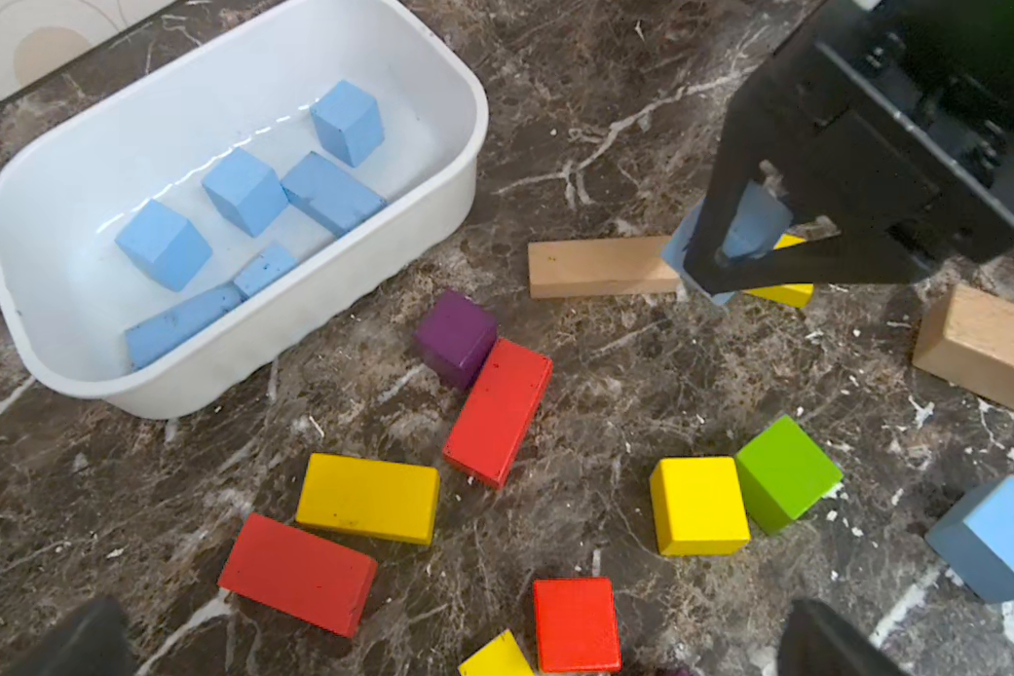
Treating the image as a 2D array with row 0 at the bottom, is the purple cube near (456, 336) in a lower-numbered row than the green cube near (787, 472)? no
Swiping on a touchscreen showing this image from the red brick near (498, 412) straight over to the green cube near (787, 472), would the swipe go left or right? right
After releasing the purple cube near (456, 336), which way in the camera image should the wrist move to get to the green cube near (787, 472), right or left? right
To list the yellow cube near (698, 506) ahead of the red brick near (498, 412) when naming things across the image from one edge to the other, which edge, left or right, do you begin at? right
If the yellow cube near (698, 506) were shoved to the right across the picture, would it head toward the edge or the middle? the edge
